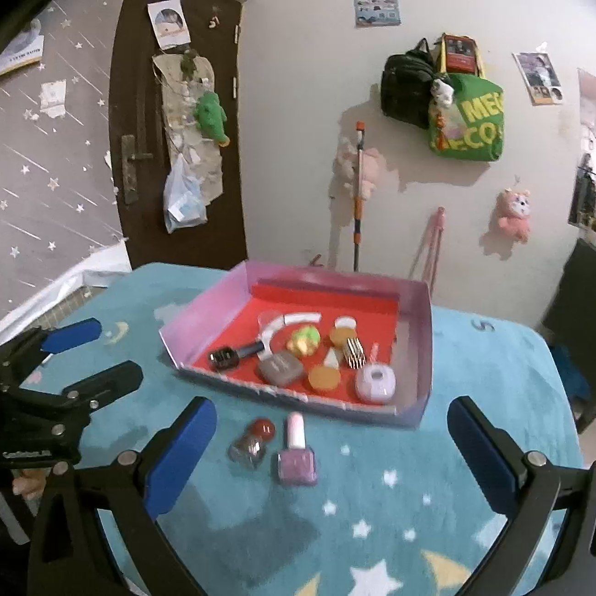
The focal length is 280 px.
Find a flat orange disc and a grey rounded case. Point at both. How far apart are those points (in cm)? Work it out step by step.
Flat orange disc: pixel (325, 376), depth ≈ 32.3 cm
Grey rounded case: pixel (280, 369), depth ≈ 32.8 cm
Difference in the image plane ≈ 5.4 cm
Depth difference = 32.8 − 32.3 = 0.5 cm
Straight-line distance = √(difference in the image plane² + depth difference²) = √(5.4² + 0.5²) = 5.4 cm
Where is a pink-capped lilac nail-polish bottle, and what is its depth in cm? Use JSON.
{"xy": [296, 451], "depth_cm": 23.9}
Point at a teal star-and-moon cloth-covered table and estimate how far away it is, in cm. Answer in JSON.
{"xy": [376, 513], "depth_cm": 20.2}
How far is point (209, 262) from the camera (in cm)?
132.2
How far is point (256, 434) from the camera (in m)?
0.25
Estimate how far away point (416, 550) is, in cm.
16.7
